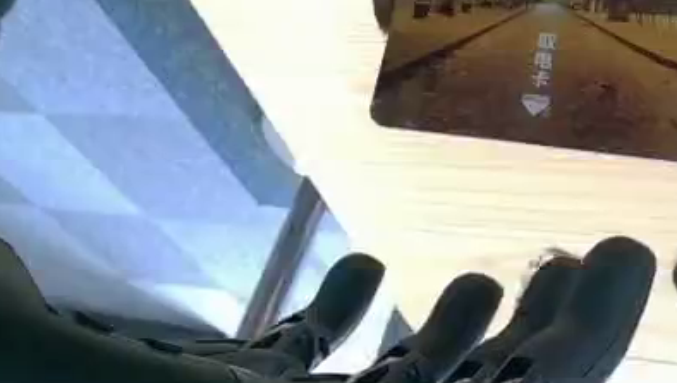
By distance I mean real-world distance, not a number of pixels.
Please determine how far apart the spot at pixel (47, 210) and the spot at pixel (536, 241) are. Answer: I'd say 8 feet.
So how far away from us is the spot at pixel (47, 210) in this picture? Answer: Approximately 9 feet.
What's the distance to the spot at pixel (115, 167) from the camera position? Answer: Approximately 7 feet.
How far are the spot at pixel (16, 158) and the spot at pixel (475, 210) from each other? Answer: It comes to 7 feet.
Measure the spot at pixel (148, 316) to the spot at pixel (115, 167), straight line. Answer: Close to 4 feet.
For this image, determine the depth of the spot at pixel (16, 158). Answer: 8 feet, roughly.
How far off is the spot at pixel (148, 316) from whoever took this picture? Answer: 11 feet from the camera.
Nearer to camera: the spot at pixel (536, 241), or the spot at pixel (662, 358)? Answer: The spot at pixel (536, 241) is closer to the camera.
